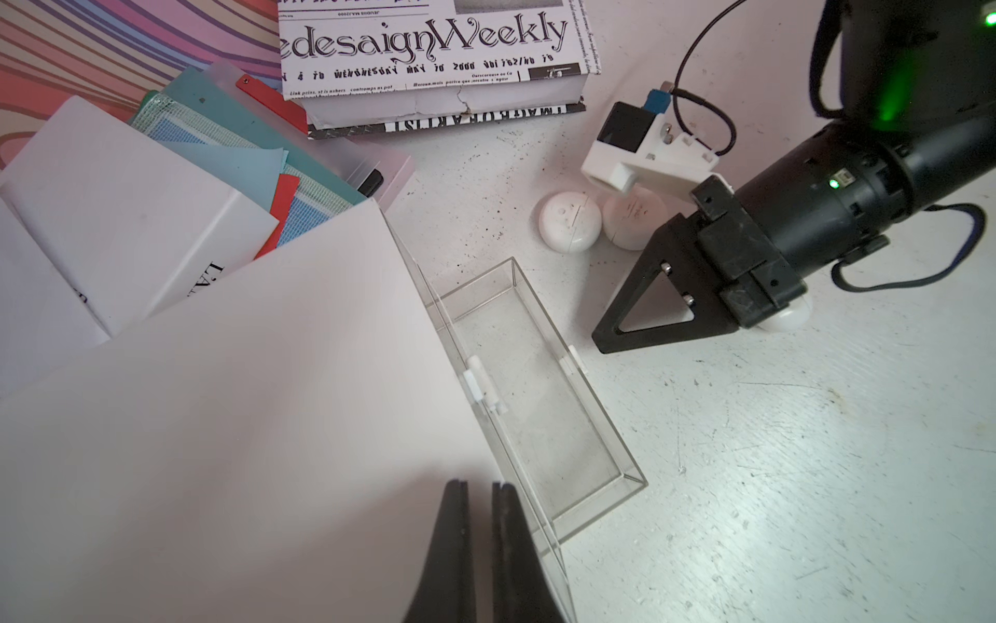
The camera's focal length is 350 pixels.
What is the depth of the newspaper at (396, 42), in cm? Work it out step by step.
Physical size: about 25.0 cm
Edges: (281, 49), (590, 31)
Apparent size = sqrt((590 - 281)^2 + (49 - 31)^2) = 310 px
Depth = focal length * physical size / apparent size = 350 * 25.0 / 310 = 28.2 cm
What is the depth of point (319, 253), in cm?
13.1
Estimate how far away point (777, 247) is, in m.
0.170
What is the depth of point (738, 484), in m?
0.222
